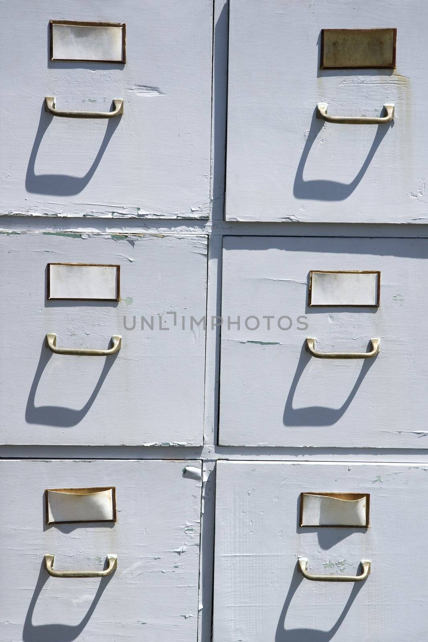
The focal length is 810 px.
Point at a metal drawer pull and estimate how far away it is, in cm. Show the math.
Location: (83, 114)
Edges: (44, 108), (122, 112)
Size in the image = sqrt((122 - 44)^2 + (112 - 108)^2) = 78 px
Physical size: about 9.0 cm
Distance = focal length * physical size / size in the image = 810 * 9.0 / 78 = 93.5 cm
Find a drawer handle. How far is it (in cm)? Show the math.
Location: (355, 118)
Edges: (316, 115), (393, 117)
Size in the image = sqrt((393 - 316)^2 + (117 - 115)^2) = 77 px
Physical size: about 9.0 cm
Distance = focal length * physical size / size in the image = 810 * 9.0 / 77 = 94.7 cm
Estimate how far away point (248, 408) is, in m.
0.98
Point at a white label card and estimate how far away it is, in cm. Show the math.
Location: (87, 41)
Edges: (51, 40), (124, 43)
Size in the image = sqrt((124 - 51)^2 + (43 - 40)^2) = 73 px
Physical size: about 8.5 cm
Distance = focal length * physical size / size in the image = 810 * 8.5 / 73 = 94.3 cm
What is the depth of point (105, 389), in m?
0.97
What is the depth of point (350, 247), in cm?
97.3
